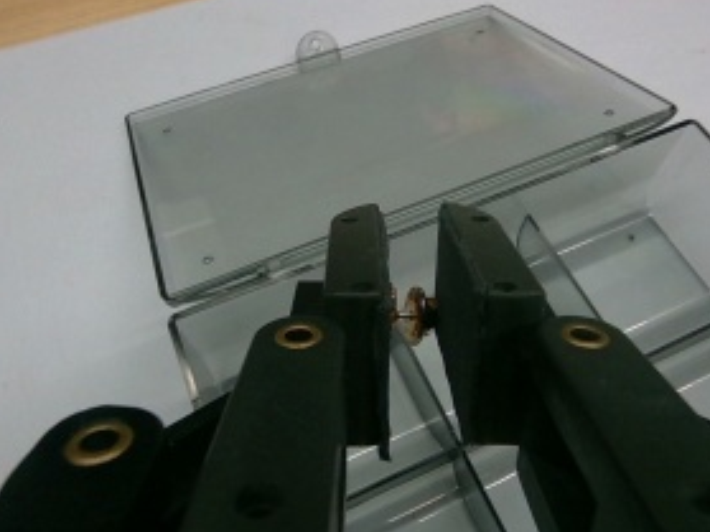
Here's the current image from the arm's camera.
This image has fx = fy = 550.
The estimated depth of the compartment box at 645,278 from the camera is 205mm.
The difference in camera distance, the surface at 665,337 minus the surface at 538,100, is -64mm.
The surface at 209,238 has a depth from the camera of 218mm.
